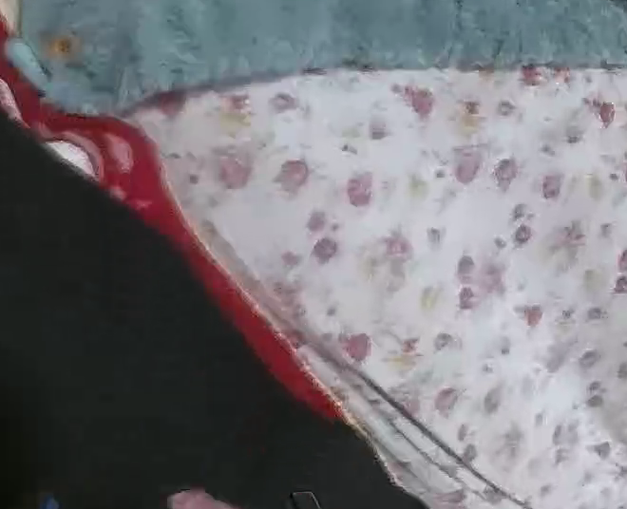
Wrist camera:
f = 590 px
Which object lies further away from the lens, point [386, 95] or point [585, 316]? point [585, 316]
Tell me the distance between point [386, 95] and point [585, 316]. roughly 33.8cm
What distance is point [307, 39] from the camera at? roughly 45.2cm
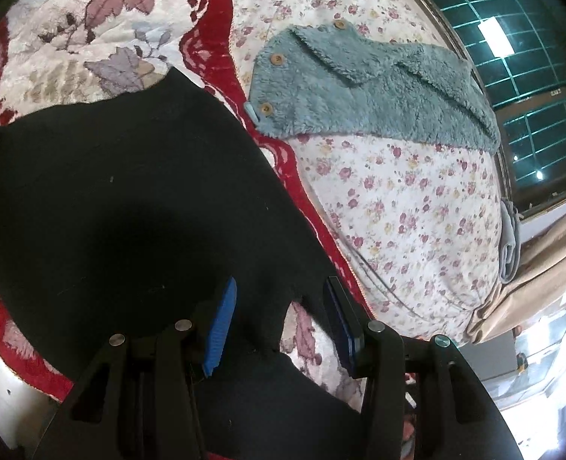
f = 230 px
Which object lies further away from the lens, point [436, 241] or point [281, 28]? point [436, 241]
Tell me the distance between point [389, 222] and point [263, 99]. roughly 39.0cm
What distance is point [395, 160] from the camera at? roughly 47.3cm
